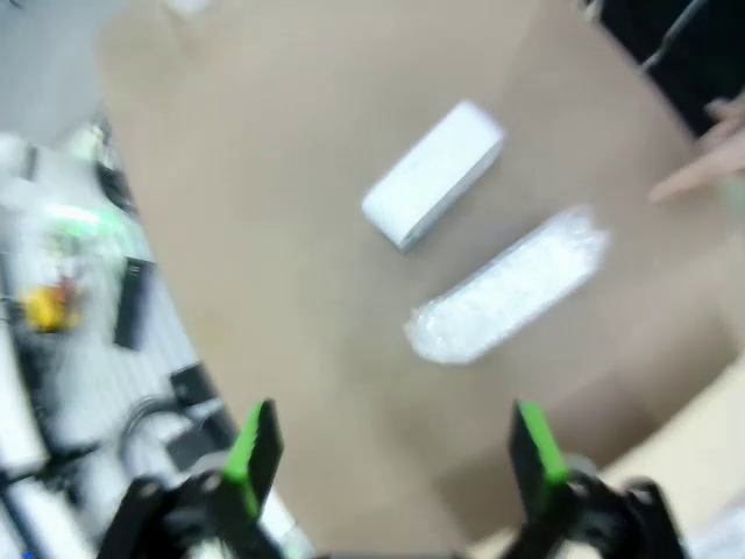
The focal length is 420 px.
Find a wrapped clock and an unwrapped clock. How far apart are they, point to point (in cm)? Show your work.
Wrapped clock: pixel (511, 284), depth ≈ 31.2 cm
Unwrapped clock: pixel (433, 176), depth ≈ 33.5 cm
Offset in the image plane ≈ 10.5 cm
Depth offset = 33.5 − 31.2 = 2.3 cm
Total distance = √(offset in the image plane² + depth offset²) = √(10.5² + 2.3²) = 10.7 cm
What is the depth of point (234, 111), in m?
0.45
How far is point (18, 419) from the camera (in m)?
0.57
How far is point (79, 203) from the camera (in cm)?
58.9
